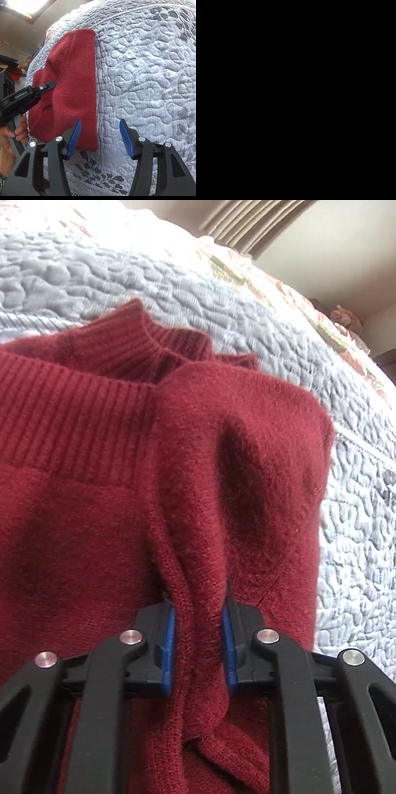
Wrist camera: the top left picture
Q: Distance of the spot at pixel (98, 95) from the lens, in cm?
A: 20.3
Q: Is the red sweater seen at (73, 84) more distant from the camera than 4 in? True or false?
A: true
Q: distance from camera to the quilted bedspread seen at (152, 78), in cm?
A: 14.5
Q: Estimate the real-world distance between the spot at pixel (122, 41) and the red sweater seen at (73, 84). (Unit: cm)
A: 14.3
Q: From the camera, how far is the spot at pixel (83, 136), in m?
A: 0.162
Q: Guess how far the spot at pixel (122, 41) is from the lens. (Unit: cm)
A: 17.5
